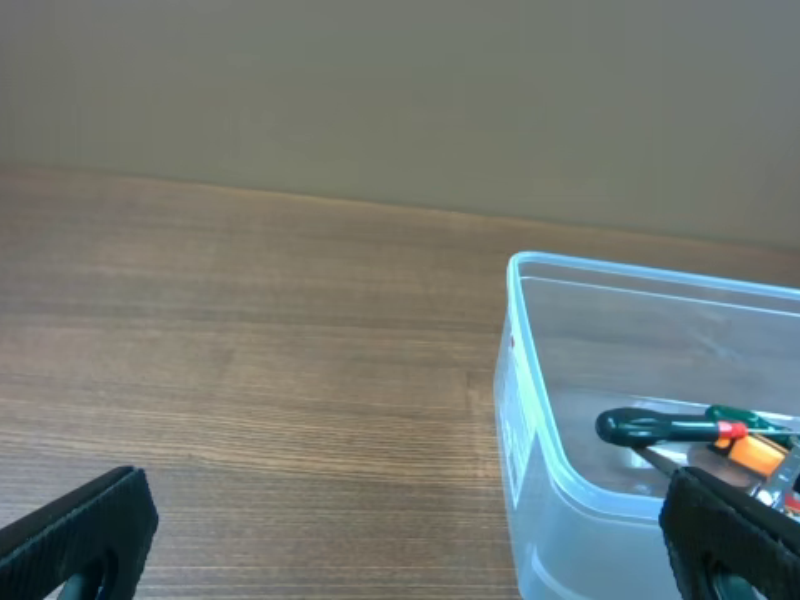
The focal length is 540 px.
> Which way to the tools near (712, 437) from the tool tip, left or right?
right
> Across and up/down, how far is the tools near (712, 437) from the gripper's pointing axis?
right 7 in and down 6 in
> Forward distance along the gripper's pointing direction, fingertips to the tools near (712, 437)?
7 in
